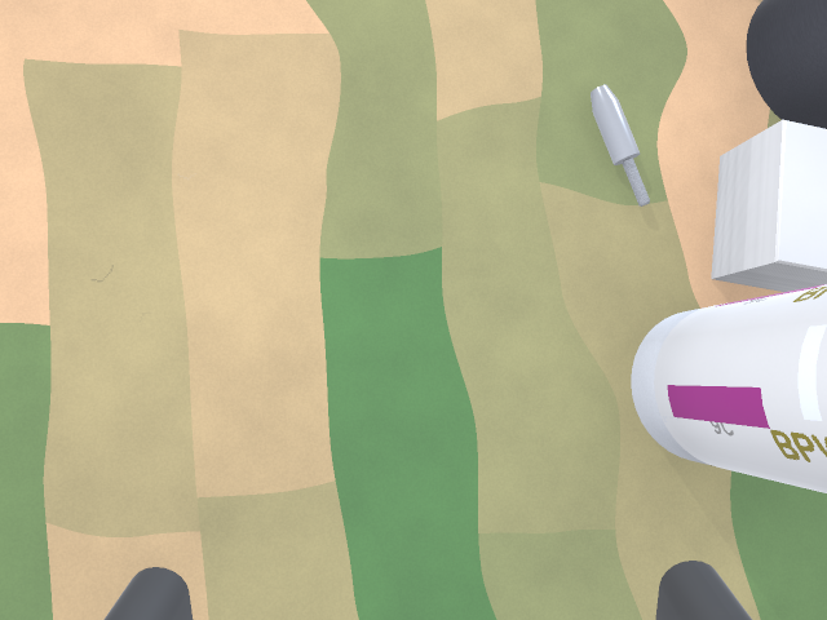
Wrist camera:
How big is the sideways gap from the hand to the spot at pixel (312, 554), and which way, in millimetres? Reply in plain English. Compared with the fingertips, the spot at pixel (312, 554) sits off to the side by 35 mm to the left.
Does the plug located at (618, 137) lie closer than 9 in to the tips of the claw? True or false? True.
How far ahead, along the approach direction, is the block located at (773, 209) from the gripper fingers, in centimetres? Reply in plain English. Along where the gripper points, the separation between its tips and the block located at (773, 209) is 8.9 cm.
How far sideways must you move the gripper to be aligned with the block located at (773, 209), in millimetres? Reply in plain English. The lateral shift required before the jaws line up with the block located at (773, 209) is 114 mm to the right.
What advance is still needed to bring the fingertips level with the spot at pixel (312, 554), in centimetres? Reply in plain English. In the gripper's forward direction, the gap from the tips to the spot at pixel (312, 554) measures 5.8 cm.
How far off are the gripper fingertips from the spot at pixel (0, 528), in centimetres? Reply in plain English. The straight-line distance between the gripper tips and the spot at pixel (0, 528) is 13.8 cm.
